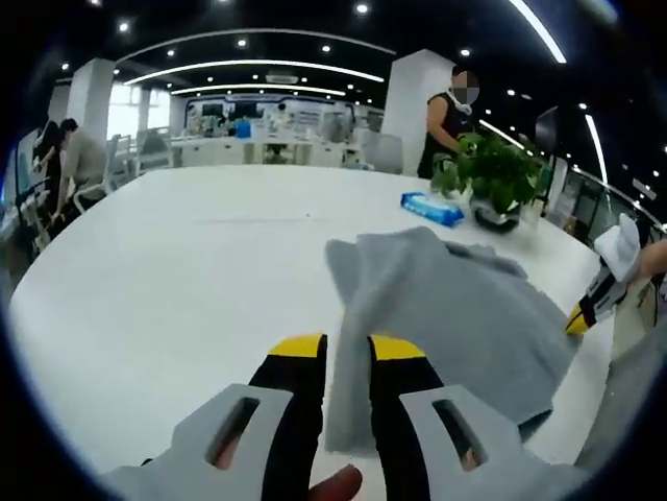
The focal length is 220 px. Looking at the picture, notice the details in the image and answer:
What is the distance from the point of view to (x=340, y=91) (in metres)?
5.159

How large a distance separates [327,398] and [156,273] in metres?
0.257

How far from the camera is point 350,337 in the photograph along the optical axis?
0.195 m

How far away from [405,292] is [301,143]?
8.867ft

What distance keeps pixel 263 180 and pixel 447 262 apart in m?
0.593

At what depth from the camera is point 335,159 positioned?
2.650 metres

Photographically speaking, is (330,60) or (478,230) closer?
(478,230)

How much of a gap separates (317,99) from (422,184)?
222.33 inches

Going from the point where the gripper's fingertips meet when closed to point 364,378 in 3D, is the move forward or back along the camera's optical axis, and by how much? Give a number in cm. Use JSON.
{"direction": "forward", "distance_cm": 3.3}

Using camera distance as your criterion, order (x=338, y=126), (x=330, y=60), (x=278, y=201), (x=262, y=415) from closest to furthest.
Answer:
(x=262, y=415), (x=278, y=201), (x=338, y=126), (x=330, y=60)

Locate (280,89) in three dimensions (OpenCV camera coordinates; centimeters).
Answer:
(-164.0, -416.5, 479.9)

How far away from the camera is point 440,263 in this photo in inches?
12.53

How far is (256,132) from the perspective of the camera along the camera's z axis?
260.6cm

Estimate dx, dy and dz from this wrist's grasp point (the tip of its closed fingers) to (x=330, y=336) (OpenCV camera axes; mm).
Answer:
(-7, 38, 72)

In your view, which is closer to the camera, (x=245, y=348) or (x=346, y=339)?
(x=245, y=348)

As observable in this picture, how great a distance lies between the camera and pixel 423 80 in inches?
100.12

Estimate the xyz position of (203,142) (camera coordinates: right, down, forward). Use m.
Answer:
(-1.547, -1.128, 1.953)

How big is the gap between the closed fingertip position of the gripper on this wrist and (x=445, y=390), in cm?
7.6

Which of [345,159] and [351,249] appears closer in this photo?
[351,249]

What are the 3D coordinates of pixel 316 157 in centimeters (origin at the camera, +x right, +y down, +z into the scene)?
(-30.6, -104.9, 256.1)

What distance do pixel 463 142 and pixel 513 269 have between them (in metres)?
0.440

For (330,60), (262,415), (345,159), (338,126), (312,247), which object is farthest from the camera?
(330,60)

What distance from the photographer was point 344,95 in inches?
207.11

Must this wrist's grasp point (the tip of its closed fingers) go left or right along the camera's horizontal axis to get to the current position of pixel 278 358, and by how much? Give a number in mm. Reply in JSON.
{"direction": "left", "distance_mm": 24}

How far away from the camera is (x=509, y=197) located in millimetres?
448

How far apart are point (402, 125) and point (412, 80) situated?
856 mm

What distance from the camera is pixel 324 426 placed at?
11.7cm
